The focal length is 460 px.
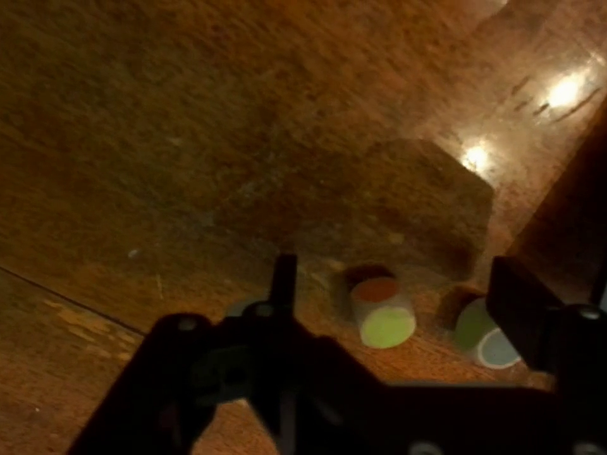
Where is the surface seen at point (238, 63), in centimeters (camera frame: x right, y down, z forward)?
(-2.0, -5.1, 14.4)

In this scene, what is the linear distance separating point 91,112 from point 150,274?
59 millimetres

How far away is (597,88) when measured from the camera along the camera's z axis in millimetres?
154

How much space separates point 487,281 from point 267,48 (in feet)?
0.388

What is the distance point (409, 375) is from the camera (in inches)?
7.66

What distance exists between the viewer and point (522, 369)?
0.198 m

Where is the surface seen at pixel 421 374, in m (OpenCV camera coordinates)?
(0.050, 0.062, 0.195)

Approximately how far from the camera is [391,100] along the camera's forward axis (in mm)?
151

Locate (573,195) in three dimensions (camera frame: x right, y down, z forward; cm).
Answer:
(9.9, -1.2, 16.9)

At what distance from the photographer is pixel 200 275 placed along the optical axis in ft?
0.561

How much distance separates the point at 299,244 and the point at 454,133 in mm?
66

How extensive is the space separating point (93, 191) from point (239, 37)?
0.070 m

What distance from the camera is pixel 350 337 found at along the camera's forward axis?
0.186 m

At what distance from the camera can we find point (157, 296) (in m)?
0.173

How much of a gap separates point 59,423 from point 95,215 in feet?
0.315

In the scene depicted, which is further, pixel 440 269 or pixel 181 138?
pixel 440 269

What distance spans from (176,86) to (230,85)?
17 millimetres

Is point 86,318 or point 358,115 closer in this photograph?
point 358,115

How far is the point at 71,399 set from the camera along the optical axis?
0.618 feet

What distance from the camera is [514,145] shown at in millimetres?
160

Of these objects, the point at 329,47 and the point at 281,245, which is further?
the point at 281,245
